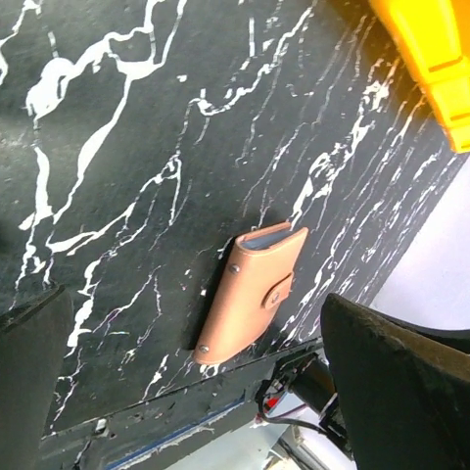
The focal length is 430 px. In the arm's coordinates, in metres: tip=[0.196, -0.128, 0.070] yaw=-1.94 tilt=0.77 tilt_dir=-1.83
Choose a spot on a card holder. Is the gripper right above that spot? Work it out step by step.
Card holder: pixel (257, 278)
Going straight down, the gripper lands at: (99, 211)
Offset right in the picture ≈ 0.091 m
Offset up in the picture ≈ -0.103 m
Picture right, in the arm's axes = (cos(yaw), sin(yaw)) = (cos(-1.94), sin(-1.94)) = (-0.361, -0.933)
Picture up, in the arm's axes = (-sin(yaw), cos(yaw)) = (0.933, -0.361)
Move = offset right × picture right + offset up × picture up = 0.091 × (-0.361, -0.933) + (-0.103) × (0.933, -0.361) = (-0.129, -0.048) m
Target = tip + move = (0.196, -0.128) + (-0.129, -0.048) = (0.067, -0.176) m
Length of the move = √((-0.129)² + (-0.048)²) = 0.138 m
Lined up (within 0.02 m)? 0.138 ≥ 0.02, so no
